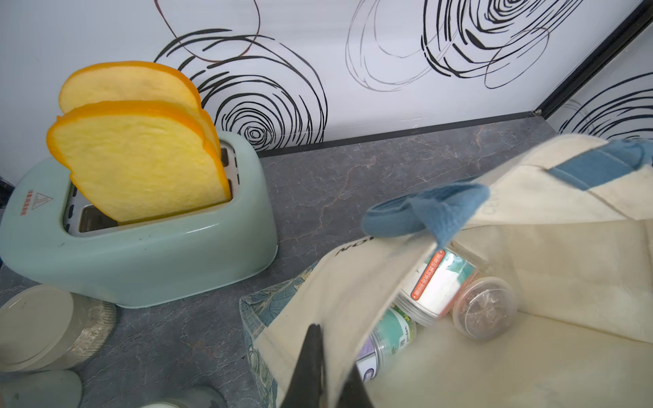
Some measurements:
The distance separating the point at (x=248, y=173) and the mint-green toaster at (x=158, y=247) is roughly 4.0 in.
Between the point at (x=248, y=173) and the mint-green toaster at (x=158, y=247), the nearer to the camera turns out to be the mint-green toaster at (x=158, y=247).
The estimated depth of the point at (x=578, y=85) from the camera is 21.5 in.
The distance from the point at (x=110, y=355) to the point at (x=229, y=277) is 6.8 in.
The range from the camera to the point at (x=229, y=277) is 11.9 in.
